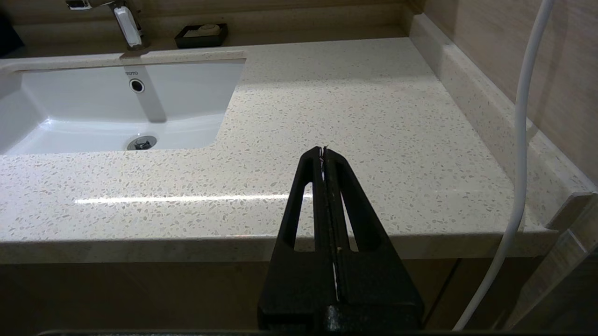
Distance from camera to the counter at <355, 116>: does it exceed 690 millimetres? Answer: No
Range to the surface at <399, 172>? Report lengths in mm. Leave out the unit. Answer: 281
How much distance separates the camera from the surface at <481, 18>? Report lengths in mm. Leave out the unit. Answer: 328
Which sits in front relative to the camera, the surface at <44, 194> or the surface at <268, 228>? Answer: surface at <268, 228>
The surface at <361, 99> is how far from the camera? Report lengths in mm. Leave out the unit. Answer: 385
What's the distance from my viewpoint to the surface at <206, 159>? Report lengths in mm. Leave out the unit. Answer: 321
